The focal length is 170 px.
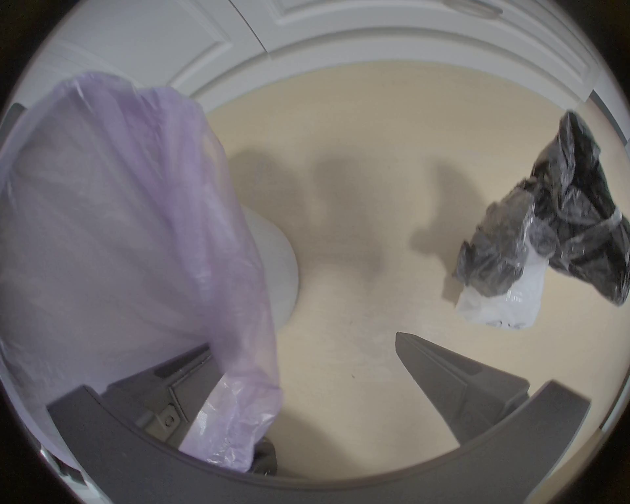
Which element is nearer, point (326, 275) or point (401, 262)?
point (401, 262)

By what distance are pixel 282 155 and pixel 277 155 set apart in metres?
0.010

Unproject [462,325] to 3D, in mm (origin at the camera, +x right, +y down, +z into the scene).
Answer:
(167, 83, 145)

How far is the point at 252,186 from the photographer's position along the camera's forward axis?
0.267 meters

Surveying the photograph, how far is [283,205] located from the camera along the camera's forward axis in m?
0.240

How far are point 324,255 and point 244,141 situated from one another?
28.7cm

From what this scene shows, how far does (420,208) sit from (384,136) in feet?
0.381

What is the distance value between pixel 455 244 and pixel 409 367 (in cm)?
15.4

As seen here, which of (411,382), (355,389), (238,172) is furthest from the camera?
(238,172)

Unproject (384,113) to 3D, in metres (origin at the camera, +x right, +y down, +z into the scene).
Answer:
(0.106, -0.212, 0.204)

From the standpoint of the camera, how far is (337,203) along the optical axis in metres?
0.212

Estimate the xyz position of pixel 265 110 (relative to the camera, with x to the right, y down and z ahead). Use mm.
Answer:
(-106, -302, 289)

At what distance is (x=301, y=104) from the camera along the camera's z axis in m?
0.258

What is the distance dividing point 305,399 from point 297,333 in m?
0.103

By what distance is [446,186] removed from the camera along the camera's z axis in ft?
0.548

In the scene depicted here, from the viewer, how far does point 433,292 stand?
162 millimetres

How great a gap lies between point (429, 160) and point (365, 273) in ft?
0.550

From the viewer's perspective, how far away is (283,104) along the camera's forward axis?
10.82 inches

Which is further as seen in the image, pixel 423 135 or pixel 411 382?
pixel 423 135

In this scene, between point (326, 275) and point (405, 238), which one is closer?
point (405, 238)

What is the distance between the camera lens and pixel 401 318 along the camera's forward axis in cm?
17.1

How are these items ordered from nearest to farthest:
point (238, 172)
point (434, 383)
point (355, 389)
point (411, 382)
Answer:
point (434, 383) → point (411, 382) → point (355, 389) → point (238, 172)

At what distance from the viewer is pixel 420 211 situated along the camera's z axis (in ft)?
0.578
